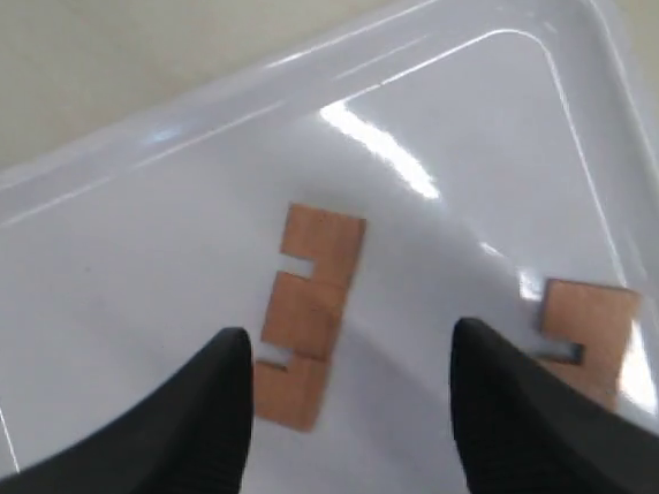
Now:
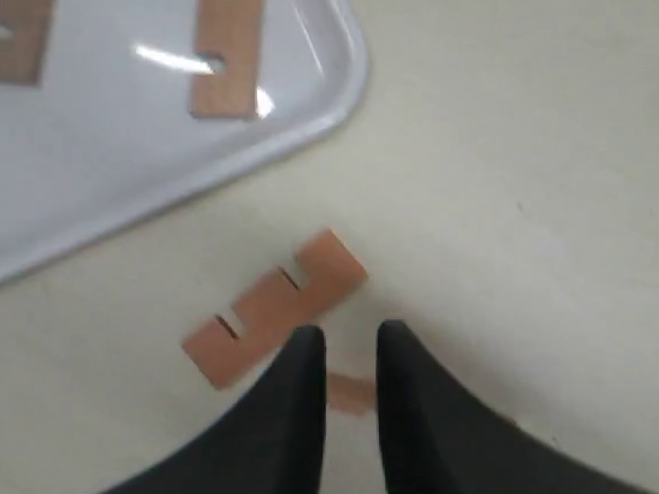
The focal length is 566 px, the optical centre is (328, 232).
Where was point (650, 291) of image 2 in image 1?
out of view
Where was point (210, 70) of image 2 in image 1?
hidden
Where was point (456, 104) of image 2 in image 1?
out of view
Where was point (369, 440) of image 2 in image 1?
out of view
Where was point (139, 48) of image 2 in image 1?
hidden
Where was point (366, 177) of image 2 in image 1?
out of view
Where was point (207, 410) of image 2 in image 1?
out of view
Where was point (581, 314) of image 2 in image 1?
out of view
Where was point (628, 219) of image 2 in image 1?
out of view
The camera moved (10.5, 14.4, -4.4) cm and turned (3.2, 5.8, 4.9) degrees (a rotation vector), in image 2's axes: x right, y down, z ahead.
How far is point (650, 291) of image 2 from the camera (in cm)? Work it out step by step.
Match in image 1: out of view, so can't triangulate
Depth ~ 21.5 cm
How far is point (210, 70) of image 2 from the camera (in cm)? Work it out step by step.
Match in image 1: hidden, so can't triangulate
Depth ~ 23.2 cm
